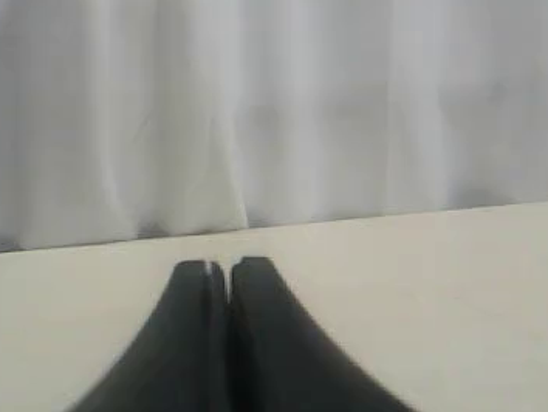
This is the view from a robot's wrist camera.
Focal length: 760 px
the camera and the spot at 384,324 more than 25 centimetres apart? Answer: Yes
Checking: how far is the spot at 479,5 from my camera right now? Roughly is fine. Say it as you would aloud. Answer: Sixty-six centimetres
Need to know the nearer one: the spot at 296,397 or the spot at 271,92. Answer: The spot at 296,397
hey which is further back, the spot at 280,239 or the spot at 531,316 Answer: The spot at 280,239
